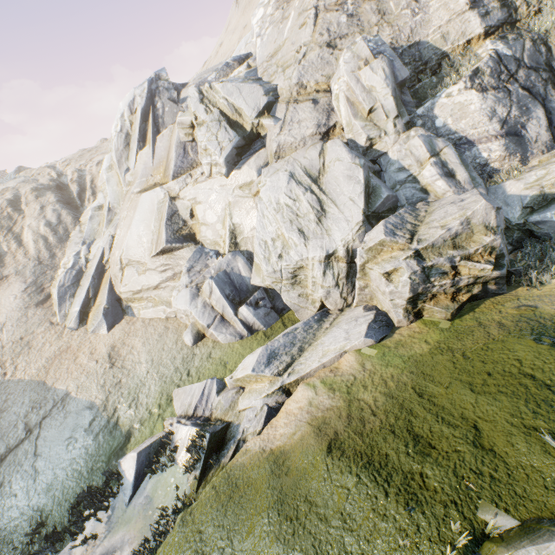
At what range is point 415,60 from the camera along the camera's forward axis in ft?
35.5

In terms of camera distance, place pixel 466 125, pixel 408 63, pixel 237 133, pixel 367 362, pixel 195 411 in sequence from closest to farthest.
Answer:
pixel 367 362
pixel 195 411
pixel 466 125
pixel 408 63
pixel 237 133

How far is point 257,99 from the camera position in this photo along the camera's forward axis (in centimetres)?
1301

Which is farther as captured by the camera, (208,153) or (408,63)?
(208,153)

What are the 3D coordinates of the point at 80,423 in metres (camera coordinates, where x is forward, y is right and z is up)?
(10.08, -7.16, -5.31)

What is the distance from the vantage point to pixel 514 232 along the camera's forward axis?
26.7 feet

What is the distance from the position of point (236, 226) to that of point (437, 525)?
1145 centimetres

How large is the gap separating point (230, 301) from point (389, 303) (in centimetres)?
609

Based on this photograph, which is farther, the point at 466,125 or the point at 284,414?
the point at 466,125

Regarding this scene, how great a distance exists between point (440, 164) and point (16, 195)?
35.4 metres

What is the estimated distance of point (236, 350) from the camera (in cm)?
1016

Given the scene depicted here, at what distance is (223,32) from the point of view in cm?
5738

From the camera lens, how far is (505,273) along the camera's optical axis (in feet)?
21.2

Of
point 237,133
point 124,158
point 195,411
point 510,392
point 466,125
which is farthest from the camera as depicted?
point 124,158

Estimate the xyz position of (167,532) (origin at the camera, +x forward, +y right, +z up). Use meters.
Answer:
(6.06, -2.40, -5.58)

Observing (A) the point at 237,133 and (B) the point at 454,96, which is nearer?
(B) the point at 454,96

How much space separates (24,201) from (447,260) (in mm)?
33415

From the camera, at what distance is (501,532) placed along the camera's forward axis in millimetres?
3221

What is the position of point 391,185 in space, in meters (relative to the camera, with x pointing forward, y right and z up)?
(10.02, 4.12, 3.33)

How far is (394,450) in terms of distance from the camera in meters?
4.63

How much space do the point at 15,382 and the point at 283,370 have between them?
13.4 metres

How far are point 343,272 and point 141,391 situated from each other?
8.52 m

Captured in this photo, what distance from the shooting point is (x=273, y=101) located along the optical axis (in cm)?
1297
